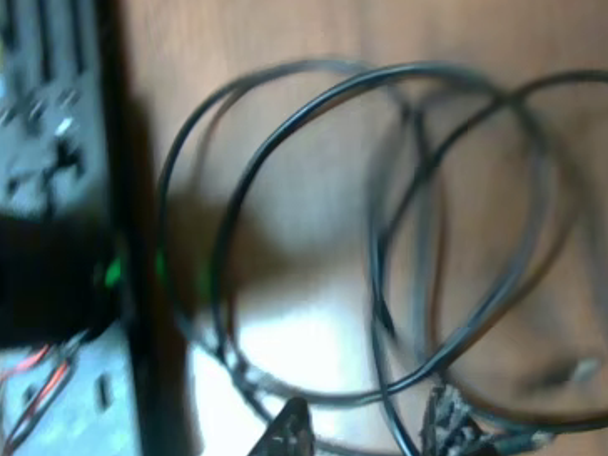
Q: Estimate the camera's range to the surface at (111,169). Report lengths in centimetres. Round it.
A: The range from the camera to the surface at (111,169) is 27 cm.
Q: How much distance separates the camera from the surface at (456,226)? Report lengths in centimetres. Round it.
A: The distance between the lens and the surface at (456,226) is 24 cm.
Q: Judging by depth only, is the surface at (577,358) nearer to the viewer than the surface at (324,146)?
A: yes
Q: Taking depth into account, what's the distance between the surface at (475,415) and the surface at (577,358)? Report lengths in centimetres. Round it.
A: The straight-line distance between the surface at (475,415) and the surface at (577,358) is 5 cm.
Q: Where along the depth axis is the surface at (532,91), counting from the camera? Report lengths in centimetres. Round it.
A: Looking through the camera, the surface at (532,91) is about 24 cm away.
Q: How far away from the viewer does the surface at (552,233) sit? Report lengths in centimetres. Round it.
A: The z-distance from the camera to the surface at (552,233) is 23 cm.
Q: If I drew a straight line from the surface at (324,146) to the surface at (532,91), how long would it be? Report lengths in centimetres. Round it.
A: The surface at (324,146) and the surface at (532,91) sit about 10 cm from each other.
